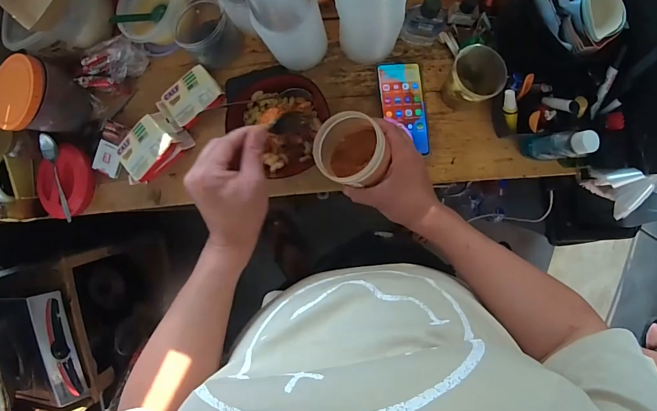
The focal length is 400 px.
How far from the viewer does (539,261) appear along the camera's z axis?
1432 mm

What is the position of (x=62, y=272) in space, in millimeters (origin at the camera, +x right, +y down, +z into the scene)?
(-654, 161, 814)

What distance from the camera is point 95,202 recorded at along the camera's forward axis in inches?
25.91

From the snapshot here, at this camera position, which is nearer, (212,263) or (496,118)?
(212,263)

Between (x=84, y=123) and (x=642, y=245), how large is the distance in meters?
1.987

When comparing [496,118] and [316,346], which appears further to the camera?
[496,118]

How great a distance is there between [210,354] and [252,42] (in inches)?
19.44

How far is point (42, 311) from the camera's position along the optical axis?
73.8cm

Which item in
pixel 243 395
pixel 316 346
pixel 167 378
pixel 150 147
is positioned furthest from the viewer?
pixel 150 147

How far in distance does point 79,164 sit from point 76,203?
0.231 ft

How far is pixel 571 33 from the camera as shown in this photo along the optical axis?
1.448 feet

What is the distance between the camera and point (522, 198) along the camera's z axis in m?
1.127

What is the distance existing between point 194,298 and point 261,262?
108.1cm

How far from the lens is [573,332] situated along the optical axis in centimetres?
33.5

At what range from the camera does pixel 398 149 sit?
494 mm

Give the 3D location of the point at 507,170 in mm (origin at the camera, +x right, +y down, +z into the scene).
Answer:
(294, -57, 610)

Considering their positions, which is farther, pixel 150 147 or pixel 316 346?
pixel 150 147

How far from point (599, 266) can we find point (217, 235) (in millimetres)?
1605

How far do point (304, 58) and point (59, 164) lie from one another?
0.488 meters

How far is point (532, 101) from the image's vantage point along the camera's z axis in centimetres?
55.4

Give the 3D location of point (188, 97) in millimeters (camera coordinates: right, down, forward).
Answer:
(-233, -177, 617)

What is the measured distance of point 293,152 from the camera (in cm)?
61.8

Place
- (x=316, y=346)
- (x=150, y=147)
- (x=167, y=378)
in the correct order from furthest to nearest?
(x=150, y=147)
(x=167, y=378)
(x=316, y=346)
